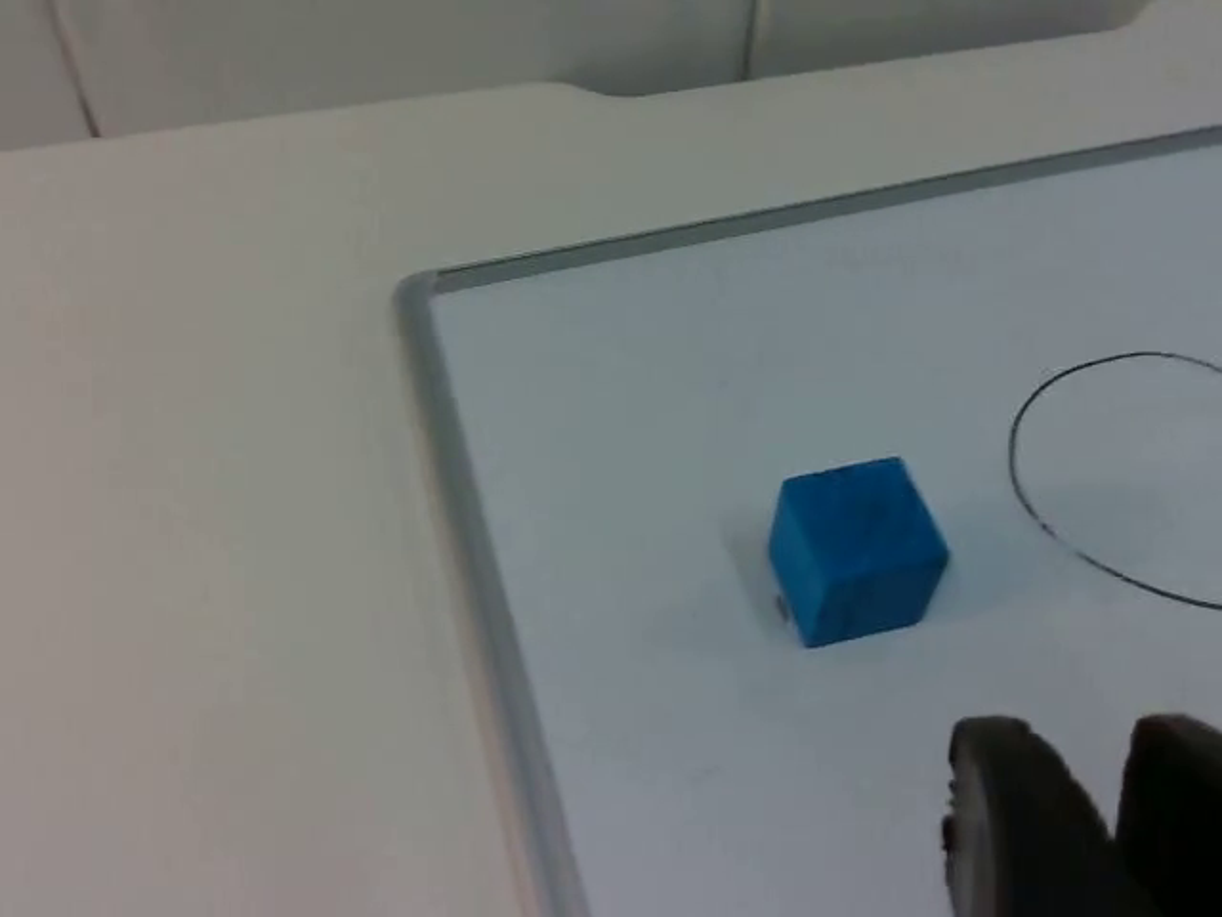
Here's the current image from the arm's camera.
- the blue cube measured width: 2.6 inches.
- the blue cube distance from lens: 16.8 inches.
